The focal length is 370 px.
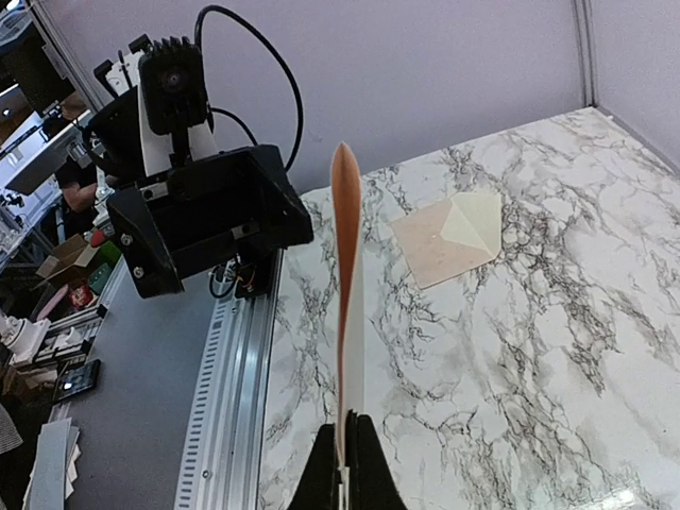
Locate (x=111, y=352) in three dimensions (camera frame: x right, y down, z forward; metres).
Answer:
(-0.464, 0.209, 0.658)

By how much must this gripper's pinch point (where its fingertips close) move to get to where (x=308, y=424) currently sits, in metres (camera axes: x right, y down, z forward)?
(-0.027, 0.149, 0.304)

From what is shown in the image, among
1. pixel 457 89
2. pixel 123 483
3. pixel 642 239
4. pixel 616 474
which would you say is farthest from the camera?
pixel 457 89

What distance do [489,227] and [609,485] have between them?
374 millimetres

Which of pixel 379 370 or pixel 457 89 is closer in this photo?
pixel 379 370

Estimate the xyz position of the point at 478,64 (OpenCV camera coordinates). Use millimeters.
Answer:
(297, -380, 632)

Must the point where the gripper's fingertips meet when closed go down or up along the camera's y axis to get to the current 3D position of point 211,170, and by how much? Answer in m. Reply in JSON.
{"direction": "up", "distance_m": 0.103}

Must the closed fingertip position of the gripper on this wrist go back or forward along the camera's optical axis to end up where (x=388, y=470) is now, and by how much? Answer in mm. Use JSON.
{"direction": "back", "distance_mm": 26}

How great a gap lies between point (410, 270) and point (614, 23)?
623 mm

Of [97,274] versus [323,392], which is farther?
[97,274]

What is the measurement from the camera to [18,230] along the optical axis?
2463 millimetres

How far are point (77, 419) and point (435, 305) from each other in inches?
27.24

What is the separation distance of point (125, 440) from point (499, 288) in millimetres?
604

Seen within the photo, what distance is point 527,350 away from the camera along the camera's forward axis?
1.163ft

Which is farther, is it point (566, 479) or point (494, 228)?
point (494, 228)

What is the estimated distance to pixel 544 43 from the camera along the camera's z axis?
1.935ft

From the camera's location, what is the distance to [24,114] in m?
3.016

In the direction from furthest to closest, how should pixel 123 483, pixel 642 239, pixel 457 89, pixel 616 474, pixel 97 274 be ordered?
pixel 97 274, pixel 457 89, pixel 123 483, pixel 642 239, pixel 616 474

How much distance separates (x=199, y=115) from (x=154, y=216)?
0.229 feet

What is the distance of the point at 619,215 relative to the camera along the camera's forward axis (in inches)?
16.19

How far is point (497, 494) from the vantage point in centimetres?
26.4

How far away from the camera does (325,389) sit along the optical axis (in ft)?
1.393

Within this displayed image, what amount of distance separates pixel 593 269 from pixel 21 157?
175.87 inches

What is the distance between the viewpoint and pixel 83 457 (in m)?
0.476

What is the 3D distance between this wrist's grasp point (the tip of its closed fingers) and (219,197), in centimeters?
18.2

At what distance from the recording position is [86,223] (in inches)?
110.84

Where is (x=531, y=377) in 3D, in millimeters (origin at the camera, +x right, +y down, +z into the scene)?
(211, 131, 331)
